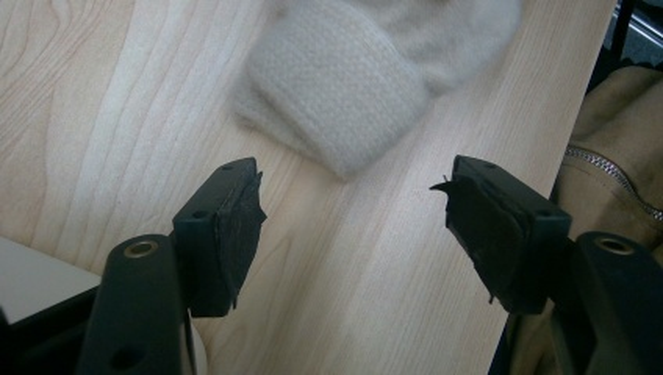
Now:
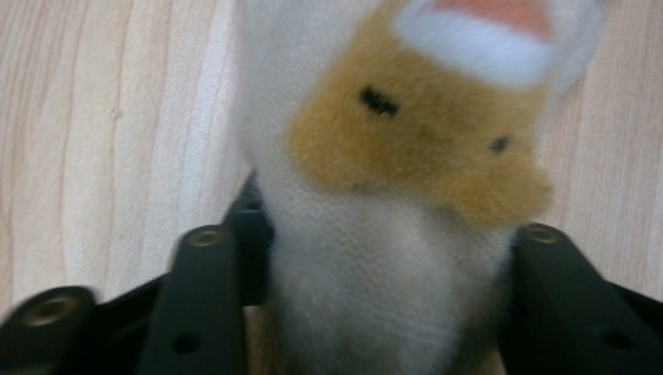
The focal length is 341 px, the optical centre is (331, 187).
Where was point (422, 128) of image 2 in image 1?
out of view
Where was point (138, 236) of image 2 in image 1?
[216, 0]
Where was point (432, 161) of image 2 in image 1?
out of view
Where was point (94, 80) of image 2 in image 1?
out of view
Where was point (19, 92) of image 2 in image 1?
out of view
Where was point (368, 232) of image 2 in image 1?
out of view
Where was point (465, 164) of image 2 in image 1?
out of view
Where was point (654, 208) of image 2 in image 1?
[502, 68]
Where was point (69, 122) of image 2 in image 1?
out of view
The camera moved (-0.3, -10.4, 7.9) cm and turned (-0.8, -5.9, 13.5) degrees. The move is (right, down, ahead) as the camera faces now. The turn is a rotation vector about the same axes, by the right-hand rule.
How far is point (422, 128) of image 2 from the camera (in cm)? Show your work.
Same point in image 1: out of view, so can't triangulate
Depth ≈ 6.2 cm
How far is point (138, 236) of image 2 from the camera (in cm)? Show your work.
Same point in image 1: (216, 0)
Lens distortion: small
Corrected for the turn = (216, 0) rotated by (0.8, 5.9, -13.5) degrees = (214, 28)
Parallax in y = 28 − 236 = -208 px
Pixels from centre = 28 − 187 = -159 px
Depth = (focal length × move down − pixels from centre × move ahead) ÷ parallax = (341 × (-10.4) − (-159) × 7.9) ÷ (-208) = (-3546.4 − (-1256.1)) ÷ (-208) = -2290.3 ÷ (-208) = 11.0 cm
